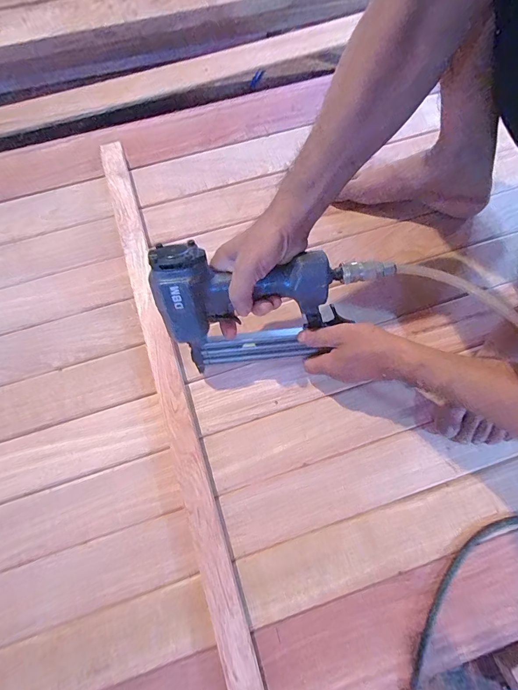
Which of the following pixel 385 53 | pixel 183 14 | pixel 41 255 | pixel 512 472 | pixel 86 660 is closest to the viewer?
pixel 385 53

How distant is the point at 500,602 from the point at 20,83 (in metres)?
1.172

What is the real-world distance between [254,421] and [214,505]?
0.116m

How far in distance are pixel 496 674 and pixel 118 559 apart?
0.501 m

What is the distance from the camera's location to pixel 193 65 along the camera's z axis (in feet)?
2.251

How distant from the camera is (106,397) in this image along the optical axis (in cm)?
48.4

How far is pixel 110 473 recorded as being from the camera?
0.456 metres

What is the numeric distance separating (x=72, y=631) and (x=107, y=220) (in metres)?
0.560

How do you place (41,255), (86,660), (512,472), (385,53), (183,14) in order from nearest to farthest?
(385,53) < (86,660) < (512,472) < (41,255) < (183,14)

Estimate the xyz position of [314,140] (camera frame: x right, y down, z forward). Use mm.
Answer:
(55, -200, 340)

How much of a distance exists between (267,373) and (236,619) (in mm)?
289

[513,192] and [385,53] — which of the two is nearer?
[385,53]

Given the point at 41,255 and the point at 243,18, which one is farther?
the point at 243,18

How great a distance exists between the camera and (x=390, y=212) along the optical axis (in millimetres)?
574

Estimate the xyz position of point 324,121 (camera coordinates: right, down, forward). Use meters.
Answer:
(0.063, -0.215, 0.334)

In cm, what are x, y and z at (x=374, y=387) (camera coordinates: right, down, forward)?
(16.3, 6.1, 49.3)

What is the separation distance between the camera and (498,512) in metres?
0.441

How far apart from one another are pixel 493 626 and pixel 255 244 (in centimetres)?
52.0

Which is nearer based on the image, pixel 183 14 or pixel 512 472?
pixel 512 472

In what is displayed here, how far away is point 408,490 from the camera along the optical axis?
45.4 centimetres

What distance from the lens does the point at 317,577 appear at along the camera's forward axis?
1.387ft

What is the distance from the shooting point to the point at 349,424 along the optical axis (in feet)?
1.568

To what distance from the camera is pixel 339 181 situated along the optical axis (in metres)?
0.355
